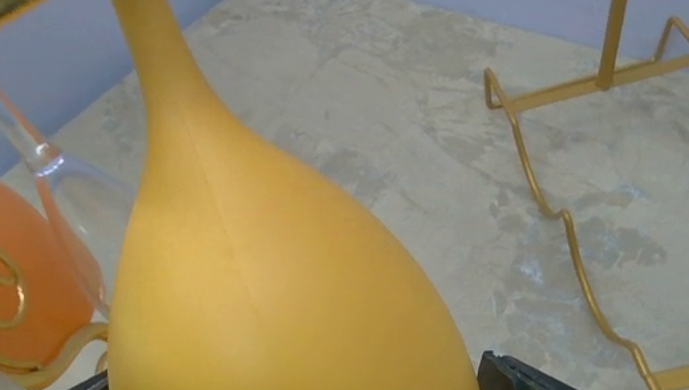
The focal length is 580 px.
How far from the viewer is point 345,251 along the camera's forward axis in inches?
3.86

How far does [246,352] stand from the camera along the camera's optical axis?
0.085m

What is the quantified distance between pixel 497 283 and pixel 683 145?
188mm

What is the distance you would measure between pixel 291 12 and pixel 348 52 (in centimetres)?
12.4

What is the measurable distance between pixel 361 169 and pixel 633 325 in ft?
0.820

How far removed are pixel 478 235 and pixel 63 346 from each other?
30.9 cm

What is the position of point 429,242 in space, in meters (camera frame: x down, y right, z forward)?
(0.037, 0.066, 0.450)

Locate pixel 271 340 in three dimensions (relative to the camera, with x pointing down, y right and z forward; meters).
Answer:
(0.022, -0.011, 0.086)

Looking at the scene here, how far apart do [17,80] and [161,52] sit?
645 millimetres

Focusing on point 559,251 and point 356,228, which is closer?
point 356,228

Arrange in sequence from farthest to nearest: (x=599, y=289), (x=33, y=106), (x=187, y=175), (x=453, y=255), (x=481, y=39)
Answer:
1. (x=33, y=106)
2. (x=481, y=39)
3. (x=453, y=255)
4. (x=599, y=289)
5. (x=187, y=175)

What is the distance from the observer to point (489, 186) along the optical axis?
473mm

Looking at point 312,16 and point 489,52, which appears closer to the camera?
point 489,52

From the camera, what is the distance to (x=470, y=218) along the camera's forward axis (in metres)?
0.455

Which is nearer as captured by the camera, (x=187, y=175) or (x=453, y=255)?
(x=187, y=175)

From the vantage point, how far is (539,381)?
0.376ft

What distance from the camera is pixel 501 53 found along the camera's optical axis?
57.4 centimetres

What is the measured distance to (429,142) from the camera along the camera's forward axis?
0.519 meters

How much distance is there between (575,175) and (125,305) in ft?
1.402

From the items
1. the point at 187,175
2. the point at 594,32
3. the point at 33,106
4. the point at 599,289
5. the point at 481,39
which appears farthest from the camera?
the point at 33,106

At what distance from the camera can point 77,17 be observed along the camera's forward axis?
0.664m

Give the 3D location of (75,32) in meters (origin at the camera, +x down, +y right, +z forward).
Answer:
(-0.185, -0.309, 0.665)

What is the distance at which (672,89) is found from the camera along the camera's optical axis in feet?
1.624
